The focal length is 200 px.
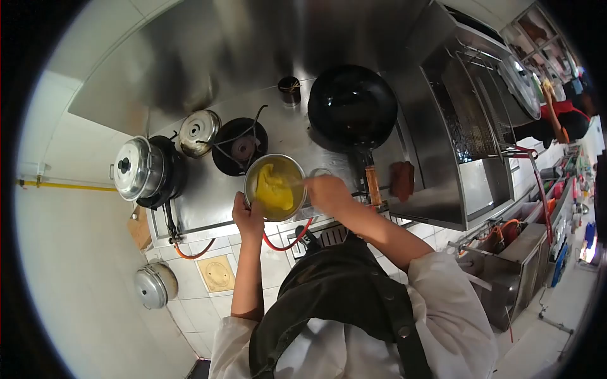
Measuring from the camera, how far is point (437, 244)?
4.769 feet

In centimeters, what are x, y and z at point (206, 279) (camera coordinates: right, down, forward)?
(-94.1, 70.0, 140.5)

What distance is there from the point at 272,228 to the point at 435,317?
51.63 inches

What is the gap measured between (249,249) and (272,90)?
0.808m

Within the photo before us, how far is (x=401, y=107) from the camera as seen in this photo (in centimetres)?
75.7

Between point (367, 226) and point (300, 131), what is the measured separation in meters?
0.570

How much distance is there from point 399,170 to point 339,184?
1.486 ft

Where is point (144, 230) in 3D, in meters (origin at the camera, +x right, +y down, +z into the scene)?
(-1.487, 0.278, 1.194)

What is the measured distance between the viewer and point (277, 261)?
1.358 m

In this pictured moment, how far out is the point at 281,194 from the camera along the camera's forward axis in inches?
19.38

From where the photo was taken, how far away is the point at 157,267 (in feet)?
4.464

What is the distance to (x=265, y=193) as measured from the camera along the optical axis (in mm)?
481

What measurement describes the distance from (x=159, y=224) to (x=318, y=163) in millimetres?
821

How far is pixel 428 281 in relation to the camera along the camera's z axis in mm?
251

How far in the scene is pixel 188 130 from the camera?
26.98 inches

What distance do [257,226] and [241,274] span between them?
11.3cm

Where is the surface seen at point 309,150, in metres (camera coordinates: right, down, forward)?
(-0.017, -0.190, 0.743)

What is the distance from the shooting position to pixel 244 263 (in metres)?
0.373
